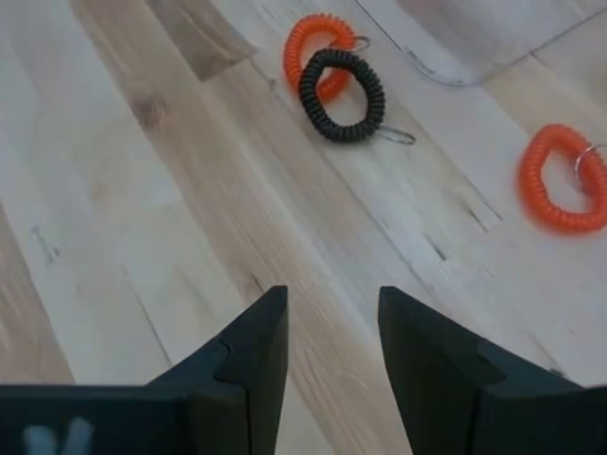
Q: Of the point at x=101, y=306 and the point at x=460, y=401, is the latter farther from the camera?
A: No
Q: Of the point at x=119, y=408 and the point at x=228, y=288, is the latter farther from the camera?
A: Yes
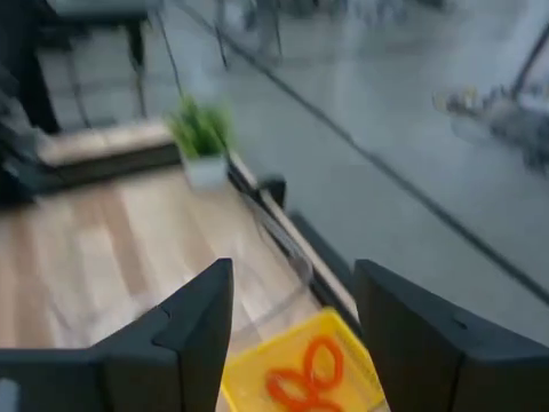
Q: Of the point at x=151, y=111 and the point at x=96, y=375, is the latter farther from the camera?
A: No
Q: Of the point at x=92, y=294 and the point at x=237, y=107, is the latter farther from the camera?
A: Yes
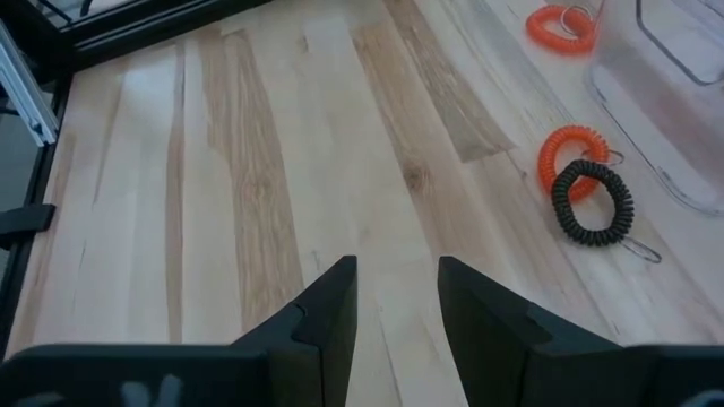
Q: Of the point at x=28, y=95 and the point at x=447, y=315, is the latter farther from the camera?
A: No
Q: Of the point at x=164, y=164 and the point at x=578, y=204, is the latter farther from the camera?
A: No
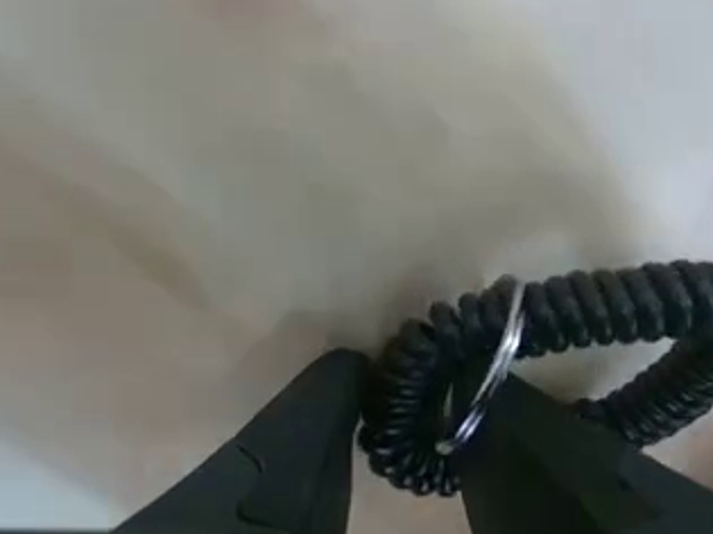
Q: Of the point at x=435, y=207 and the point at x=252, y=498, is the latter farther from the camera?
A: No
